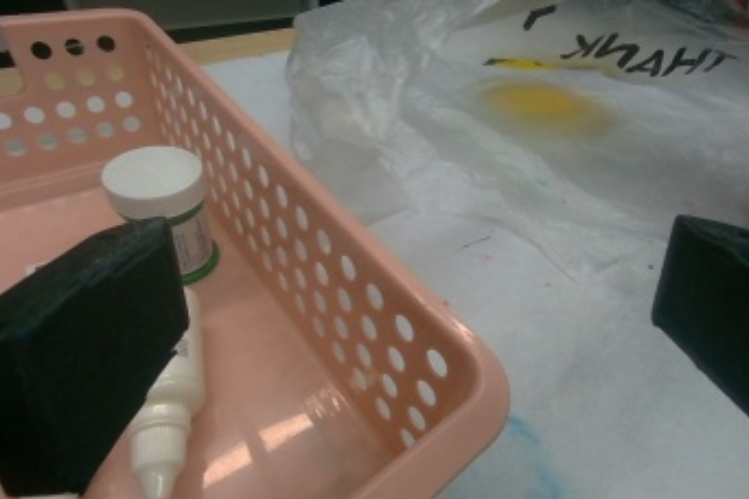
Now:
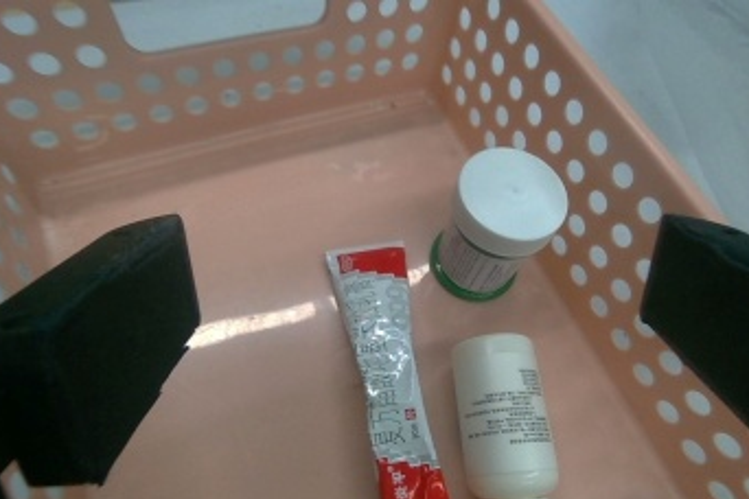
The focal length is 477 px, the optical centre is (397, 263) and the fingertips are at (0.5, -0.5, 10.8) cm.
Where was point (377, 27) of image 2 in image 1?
[83, 94]
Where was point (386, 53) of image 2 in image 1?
[103, 117]
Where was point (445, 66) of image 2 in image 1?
[161, 124]
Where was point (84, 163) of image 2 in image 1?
out of view
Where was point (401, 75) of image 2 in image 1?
[128, 137]
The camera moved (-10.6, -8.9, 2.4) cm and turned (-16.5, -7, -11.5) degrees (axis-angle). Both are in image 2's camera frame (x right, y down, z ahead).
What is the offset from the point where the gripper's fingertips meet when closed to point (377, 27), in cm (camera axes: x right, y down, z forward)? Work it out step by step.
Same point in image 1: (83, 94)
Lens distortion: small
Corrected for the turn = (83, 94) rotated by (16.5, 7, 11.5) degrees = (171, -127)
Shift in x = 171 - 377 = -206 px
Pixels from centre = 171 - 397 = -226 px
Depth = (focal length · move right - pixels from centre · move ahead) / shift = (477 · (-10.6) - (-226) · 2.4) / (-206) = (-5056.2 - (-542.4)) / (-206) = -4513.8 / (-206) = 21.9 cm
Right of the camera = (x - centre x) · depth / focal length = (377 - 397) · 21.9 / 477 = -0.9 cm
Down from the camera = (y - centre y) · depth / focal length = (27 - 263) · 21.9 / 477 = -10.8 cm
Offset = (right, down, depth) - fingertips = (-0.9, -10.8, 21.9) - (0.5, -0.5, 10.8) = (-1.4, -10.3, 11.1) cm
If I closed now, would that point be between the fingertips? no
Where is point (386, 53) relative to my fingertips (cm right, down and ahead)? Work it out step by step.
Same point in image 1: (103, 117)
Lens distortion: small
Corrected for the turn = (103, 117) rotated by (16.5, 7, 11.5) degrees = (191, -95)
Shift in x = 191 - 386 = -195 px
Pixels from centre = 191 - 397 = -206 px
Depth = (focal length · move right - pixels from centre · move ahead) / shift = (477 · (-10.6) - (-206) · 2.4) / (-195) = (-5056.2 - (-494.4)) / (-195) = -4561.8 / (-195) = 23.4 cm
Right of the camera = (x - centre x) · depth / focal length = (386 - 397) · 23.4 / 477 = -0.5 cm
Down from the camera = (y - centre y) · depth / focal length = (53 - 263) · 23.4 / 477 = -10.3 cm
Offset = (right, down, depth) - fingertips = (-0.5, -10.3, 23.4) - (0.5, -0.5, 10.8) = (-1.0, -9.8, 12.6) cm
If I closed now, would that point be between the fingertips? no
